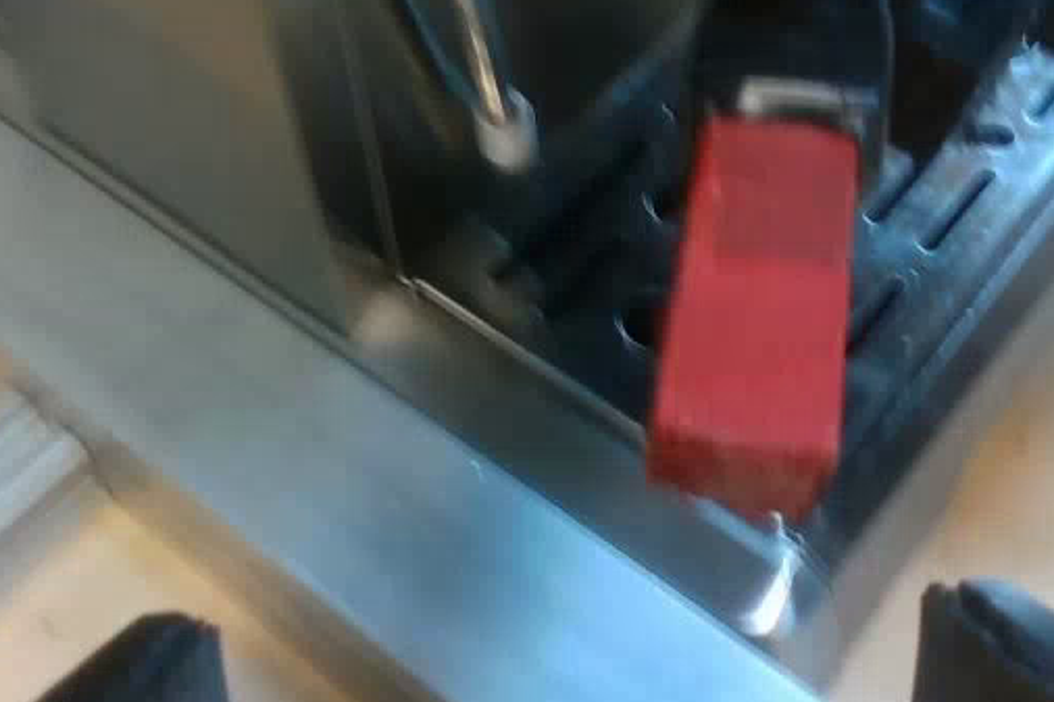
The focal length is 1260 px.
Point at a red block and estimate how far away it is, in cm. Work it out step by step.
Pixel: (750, 384)
Endpoints: (671, 308), (845, 327)
Size in pixels = sqrt((845 - 671)^2 + (327 - 308)^2) = 175 px
Actual size ≈ 2.0 cm
Distance from the camera = focal length * actual size / size in pixels = 1260 * 2.0 / 175 = 14.4 cm
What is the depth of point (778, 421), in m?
0.142
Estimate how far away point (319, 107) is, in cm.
27.0
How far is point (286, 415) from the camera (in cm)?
30.2
